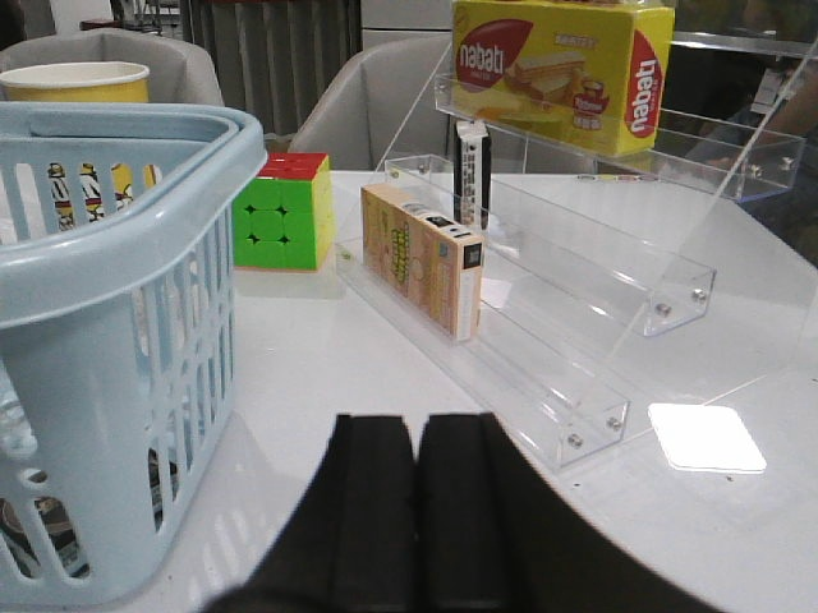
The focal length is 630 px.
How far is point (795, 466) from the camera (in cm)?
37.2
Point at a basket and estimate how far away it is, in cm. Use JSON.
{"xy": [118, 303], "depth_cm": 21.2}
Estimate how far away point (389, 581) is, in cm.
7.1
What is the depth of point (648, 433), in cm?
39.7
